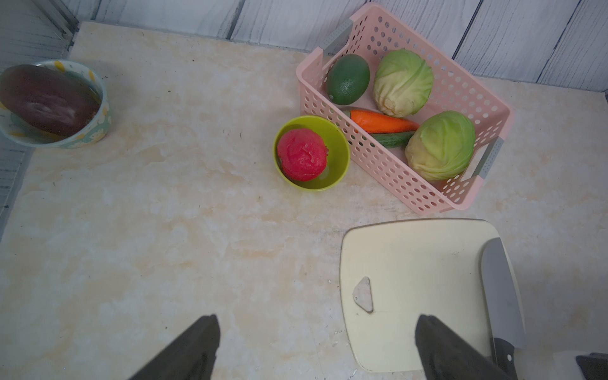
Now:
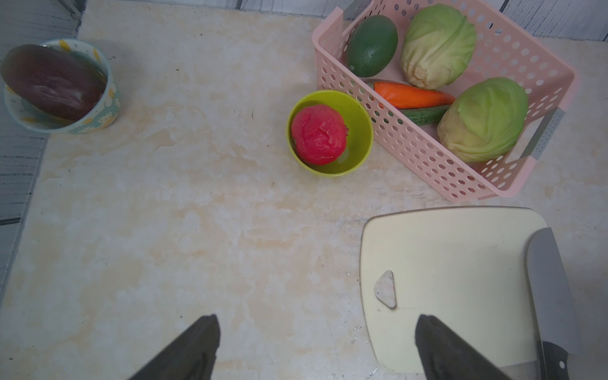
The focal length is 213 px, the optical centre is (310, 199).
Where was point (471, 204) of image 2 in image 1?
[435, 217]
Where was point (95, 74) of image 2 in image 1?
[88, 93]
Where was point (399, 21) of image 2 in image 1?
[371, 59]
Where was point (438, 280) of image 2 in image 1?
[409, 285]
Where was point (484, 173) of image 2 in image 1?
[444, 189]
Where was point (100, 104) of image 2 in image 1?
[94, 121]
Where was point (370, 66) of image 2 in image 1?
[347, 96]
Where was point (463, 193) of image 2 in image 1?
[427, 206]
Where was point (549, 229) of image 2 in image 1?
[499, 238]
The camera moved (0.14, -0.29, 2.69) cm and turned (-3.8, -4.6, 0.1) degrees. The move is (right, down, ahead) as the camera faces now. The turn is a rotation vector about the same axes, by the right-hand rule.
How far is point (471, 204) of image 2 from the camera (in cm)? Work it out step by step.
Same point in image 1: (435, 217)
Lens distortion: small
Without the rotation = (435, 217) rotated by (3.8, 4.6, -0.1) degrees = (459, 203)
Disparity in x = 459 − 471 = -12 px
Pixels from centre = 459 − 310 = 149 px
Depth = (focal length × move right − pixels from centre × move ahead) ÷ disparity = (213 × 0.14 − 149 × 2.69) ÷ (-12) = (29.82 − 400.81) ÷ (-12) = -370.99 ÷ (-12) = 30.9 cm
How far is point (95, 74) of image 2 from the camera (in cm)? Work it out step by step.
Same point in image 1: (88, 93)
Lens distortion: small, but non-square pixels can throw off triangulation
Depth ≈ 27.3 cm
